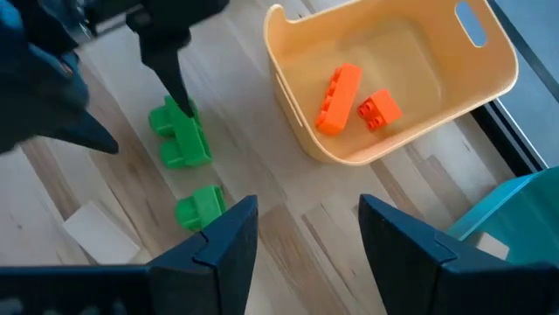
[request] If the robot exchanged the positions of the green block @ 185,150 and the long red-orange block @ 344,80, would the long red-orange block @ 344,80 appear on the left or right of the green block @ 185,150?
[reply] left
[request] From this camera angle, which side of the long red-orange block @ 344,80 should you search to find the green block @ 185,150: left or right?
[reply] left
